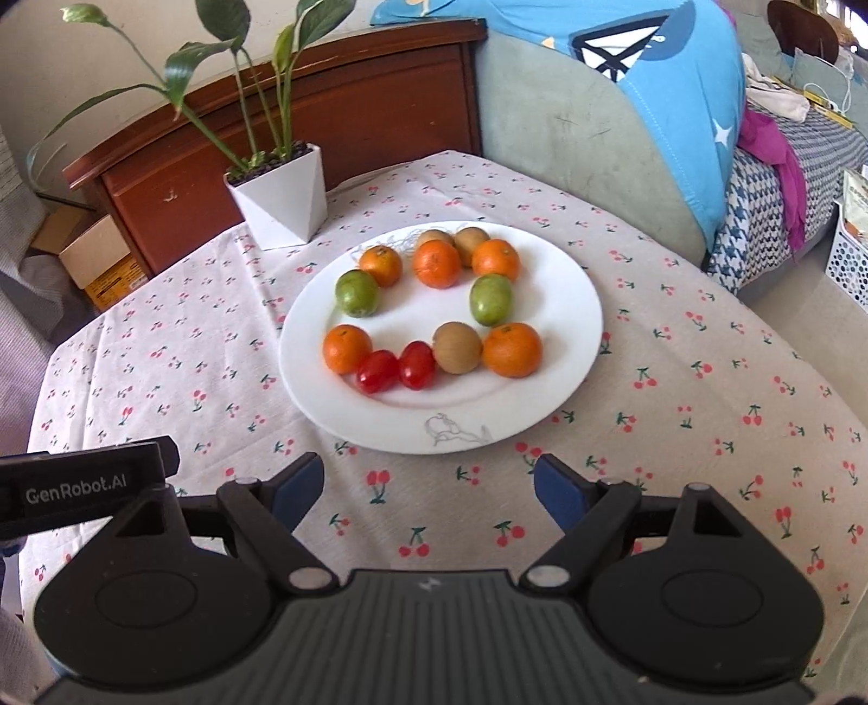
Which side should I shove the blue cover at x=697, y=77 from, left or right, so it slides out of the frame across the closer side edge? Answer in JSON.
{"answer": "left"}

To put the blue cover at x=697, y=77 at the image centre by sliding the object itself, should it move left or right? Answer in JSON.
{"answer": "left"}

